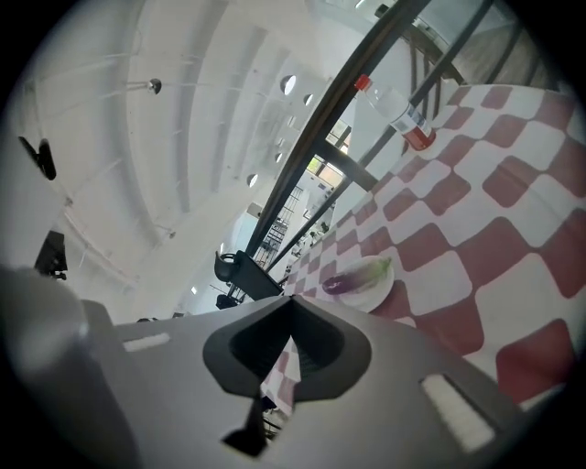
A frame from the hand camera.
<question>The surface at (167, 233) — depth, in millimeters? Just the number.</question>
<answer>3165</answer>
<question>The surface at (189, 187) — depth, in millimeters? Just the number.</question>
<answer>3524</answer>
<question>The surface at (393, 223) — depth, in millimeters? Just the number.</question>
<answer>287</answer>
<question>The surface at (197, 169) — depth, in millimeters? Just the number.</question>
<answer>3457</answer>
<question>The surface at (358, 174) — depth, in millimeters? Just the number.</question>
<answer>515</answer>
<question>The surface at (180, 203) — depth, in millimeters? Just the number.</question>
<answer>3481</answer>
